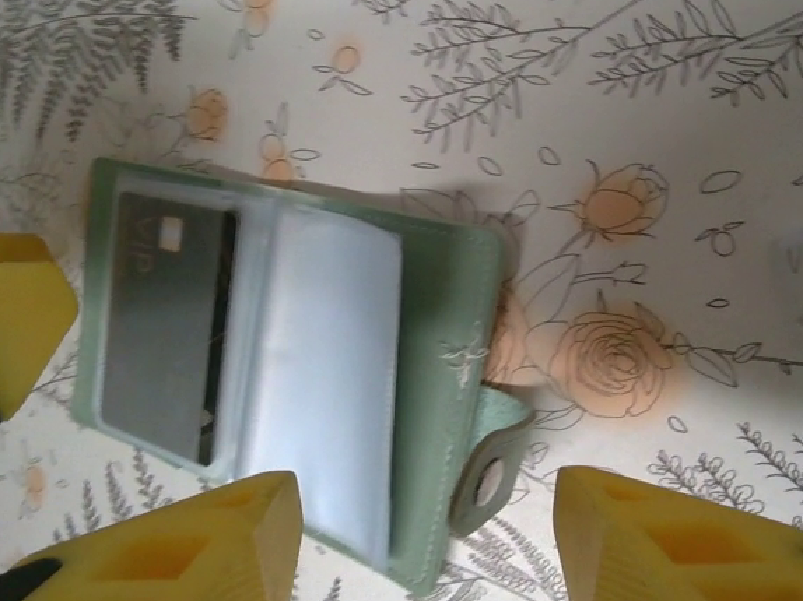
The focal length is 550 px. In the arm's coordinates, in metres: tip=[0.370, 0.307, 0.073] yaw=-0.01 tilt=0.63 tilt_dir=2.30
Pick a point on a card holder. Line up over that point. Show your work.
Card holder: pixel (438, 371)
Spot straight below the gripper: (499, 439)
Gap right in the image ≈ -0.019 m
Gap up in the image ≈ 0.013 m
Image right, in the arm's axes = (cos(yaw), sin(yaw)) = (cos(-0.01), sin(-0.01)) = (1.000, -0.010)
Image up, in the arm's axes = (-sin(yaw), cos(yaw)) = (0.010, 1.000)
Move = gap right × image right + gap up × image up = -0.019 × (1.000, -0.010) + 0.013 × (0.010, 1.000) = (-0.019, 0.013) m
Goal = tip + move = (0.370, 0.307) + (-0.019, 0.013) = (0.351, 0.320) m
Length of the move = √((-0.019)² + 0.013²) = 0.023 m
Already lined up (within 0.02 m)? 0.023 ≥ 0.02, so no
